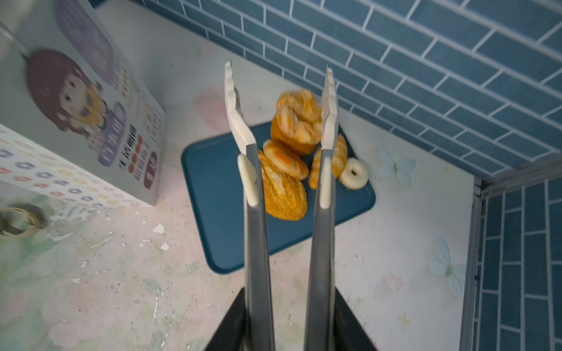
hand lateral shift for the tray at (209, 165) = Left: 6 inches.
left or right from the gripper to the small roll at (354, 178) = Right.
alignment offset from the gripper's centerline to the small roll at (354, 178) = Right: 6 inches; down: 4 inches.
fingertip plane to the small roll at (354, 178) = 13 inches.
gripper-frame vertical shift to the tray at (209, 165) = Down: 3 inches.
